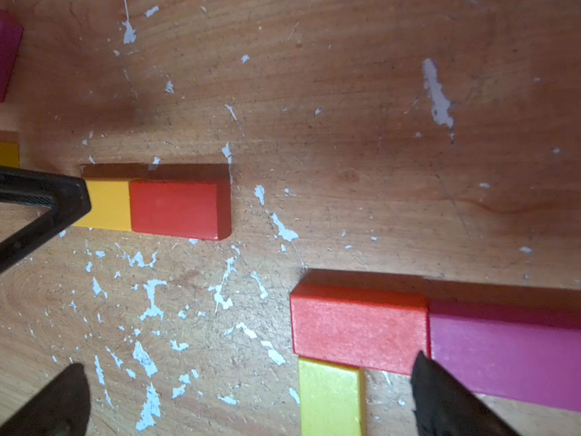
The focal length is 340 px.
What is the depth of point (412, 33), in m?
0.143
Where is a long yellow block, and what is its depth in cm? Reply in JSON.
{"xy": [329, 384], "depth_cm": 15.8}
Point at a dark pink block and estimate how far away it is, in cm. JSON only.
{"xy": [541, 356], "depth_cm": 12.1}
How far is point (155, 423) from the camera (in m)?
0.230
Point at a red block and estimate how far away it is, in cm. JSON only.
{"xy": [357, 327], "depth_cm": 14.9}
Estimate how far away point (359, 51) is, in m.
0.153
